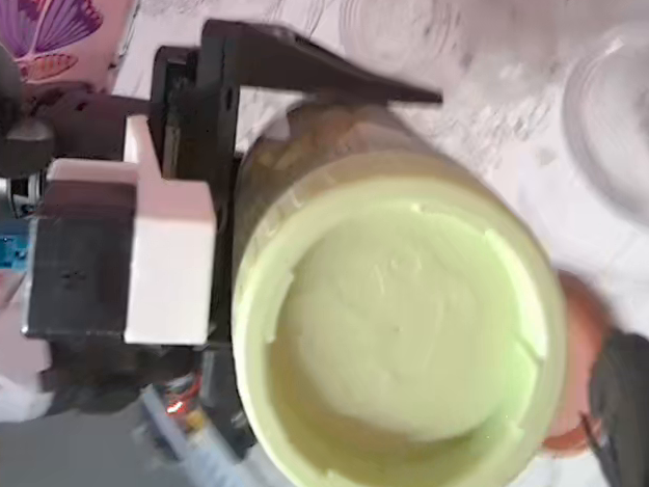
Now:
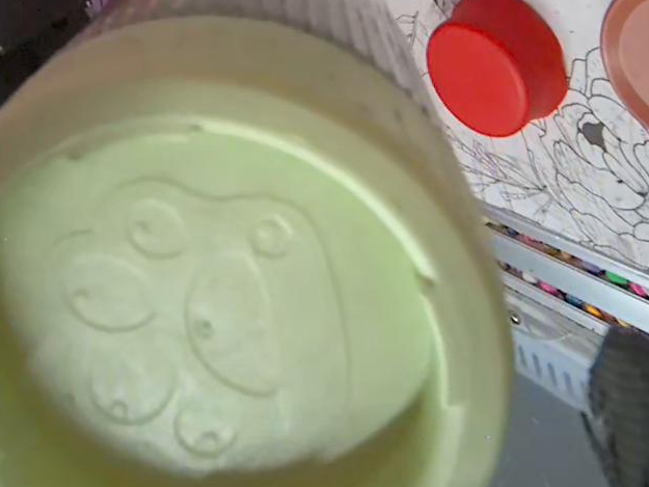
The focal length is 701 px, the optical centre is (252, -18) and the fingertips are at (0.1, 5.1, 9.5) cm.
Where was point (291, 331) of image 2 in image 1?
[438, 355]
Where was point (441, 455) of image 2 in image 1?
[496, 454]
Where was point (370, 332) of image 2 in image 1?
[475, 376]
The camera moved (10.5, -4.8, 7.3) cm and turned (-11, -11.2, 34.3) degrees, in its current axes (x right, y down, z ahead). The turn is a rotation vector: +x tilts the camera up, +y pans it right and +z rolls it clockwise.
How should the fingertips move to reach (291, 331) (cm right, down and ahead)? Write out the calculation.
Same point in image 1: (438, 355)
Lens distortion: small
Corrected for the turn = (438, 355) rotated by (11, 11.2, -34.3) degrees = (721, 20)
Shift in x = 721 - 291 = 430 px
Pixels from centre = 721 - 252 = 469 px
Depth = (focal length * move right - pixels from centre * move ahead) / shift = (701 * 10.5 - 469 * 7.3) / 430 = (7360.5 - 3423.7) / 430 = 3936.8 / 430 = 9.2 cm
Right of the camera ~ 0.5 cm
Down from the camera ~ 4.3 cm
Offset = (right, down, depth) - fingertips = (0.5, 4.3, 9.2) - (0.1, 5.1, 9.5) = (0.4, -0.8, -0.3) cm
Between the fingers? yes
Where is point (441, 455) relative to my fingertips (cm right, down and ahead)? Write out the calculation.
Same point in image 1: (496, 454)
Lens distortion: small
Corrected for the turn = (496, 454) rotated by (11, 11.2, -34.3) degrees = (830, 71)
Shift in x = 830 - 441 = 389 px
Pixels from centre = 830 - 252 = 578 px
Depth = (focal length * move right - pixels from centre * move ahead) / shift = (701 * 10.5 - 578 * 7.3) / 389 = (7360.5 - 4219.4) / 389 = 3141.1 / 389 = 8.1 cm
Right of the camera ~ 2.2 cm
Down from the camera ~ 5.1 cm
Offset = (right, down, depth) - fingertips = (2.2, 5.1, 8.1) - (0.1, 5.1, 9.5) = (2.1, 0.0, -1.4) cm
Between the fingers? maybe
